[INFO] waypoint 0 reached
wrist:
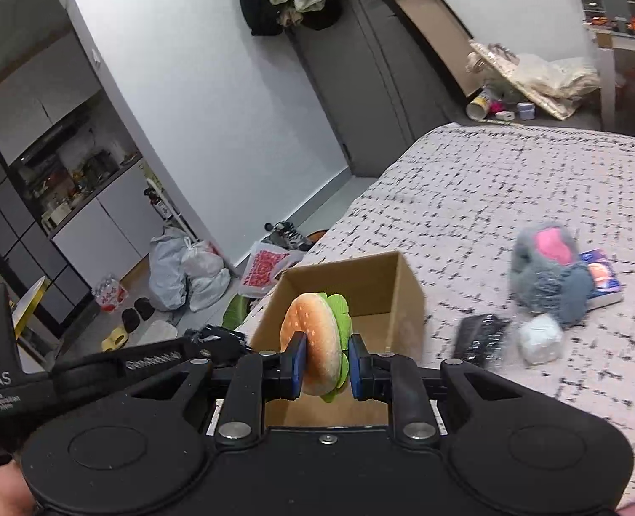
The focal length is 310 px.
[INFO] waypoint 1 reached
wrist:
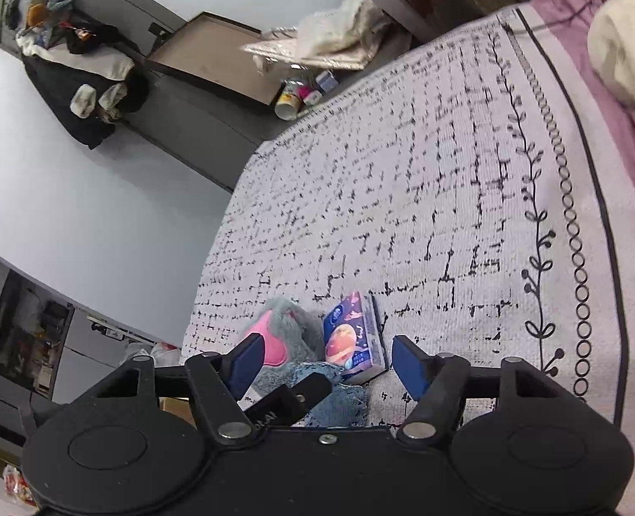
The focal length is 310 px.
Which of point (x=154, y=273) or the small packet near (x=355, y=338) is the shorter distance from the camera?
the small packet near (x=355, y=338)
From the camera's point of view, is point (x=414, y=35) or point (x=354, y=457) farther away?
point (x=414, y=35)
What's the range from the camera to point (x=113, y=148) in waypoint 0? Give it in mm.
2129mm
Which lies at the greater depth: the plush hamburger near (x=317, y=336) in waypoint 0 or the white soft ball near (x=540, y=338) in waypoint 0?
the white soft ball
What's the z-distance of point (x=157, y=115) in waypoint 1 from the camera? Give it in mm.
1299mm
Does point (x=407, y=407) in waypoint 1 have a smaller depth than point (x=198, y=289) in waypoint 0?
yes
